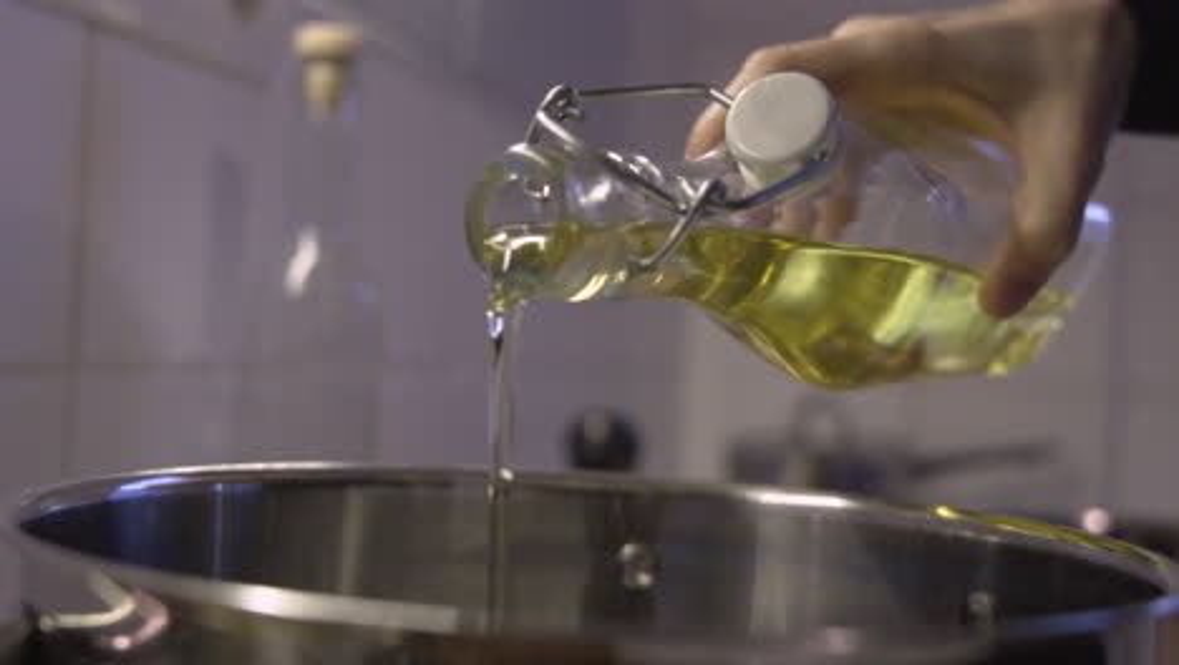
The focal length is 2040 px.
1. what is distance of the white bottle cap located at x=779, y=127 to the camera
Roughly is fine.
20 inches.
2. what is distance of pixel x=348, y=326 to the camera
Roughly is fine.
30 inches.
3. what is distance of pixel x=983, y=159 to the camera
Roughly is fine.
24 inches.
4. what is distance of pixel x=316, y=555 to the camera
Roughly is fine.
21 inches.
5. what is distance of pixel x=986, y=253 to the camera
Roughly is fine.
23 inches.
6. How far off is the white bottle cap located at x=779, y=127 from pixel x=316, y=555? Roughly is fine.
6 inches.
